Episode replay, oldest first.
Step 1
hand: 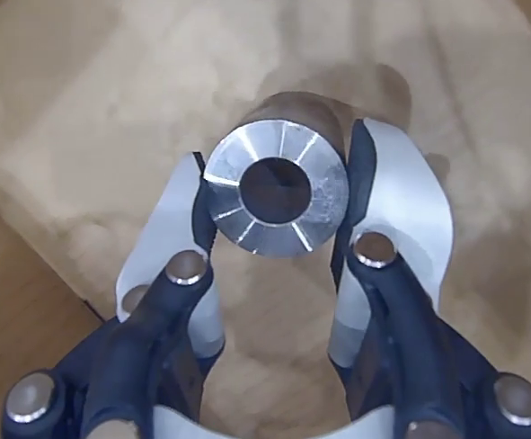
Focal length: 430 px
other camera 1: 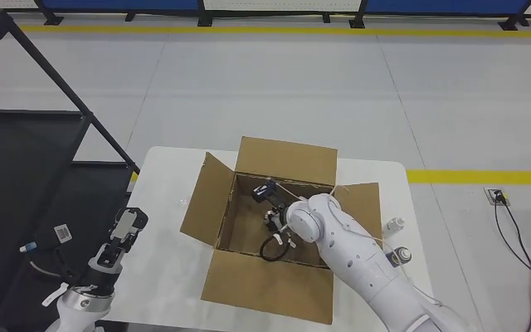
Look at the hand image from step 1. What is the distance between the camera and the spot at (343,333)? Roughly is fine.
~0.10 m
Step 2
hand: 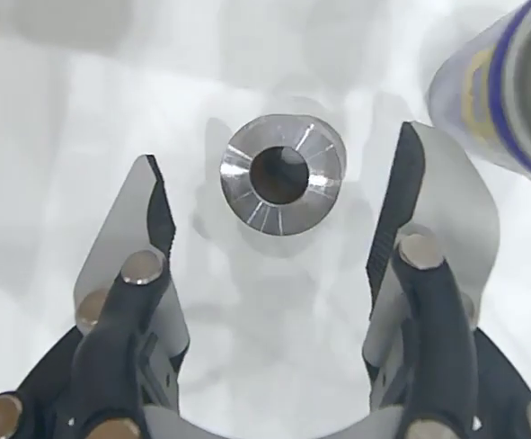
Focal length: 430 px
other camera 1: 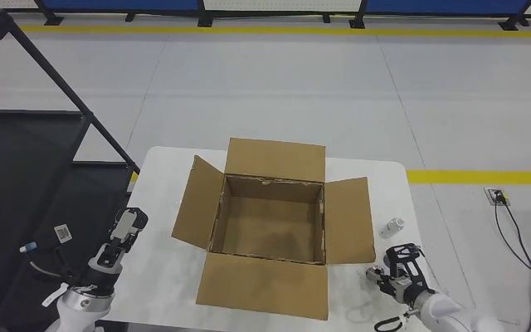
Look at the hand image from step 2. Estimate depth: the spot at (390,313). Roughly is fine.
~0.08 m
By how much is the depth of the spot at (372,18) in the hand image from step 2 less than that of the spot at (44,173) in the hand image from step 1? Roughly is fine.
0.03 m
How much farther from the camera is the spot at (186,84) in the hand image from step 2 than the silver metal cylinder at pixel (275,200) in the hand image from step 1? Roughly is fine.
0.07 m
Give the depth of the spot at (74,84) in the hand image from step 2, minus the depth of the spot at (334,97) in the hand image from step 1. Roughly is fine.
0.05 m
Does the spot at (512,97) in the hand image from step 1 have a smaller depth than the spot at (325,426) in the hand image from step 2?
yep
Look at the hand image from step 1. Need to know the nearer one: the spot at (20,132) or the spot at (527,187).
the spot at (527,187)
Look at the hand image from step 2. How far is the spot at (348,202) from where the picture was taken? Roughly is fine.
~0.19 m
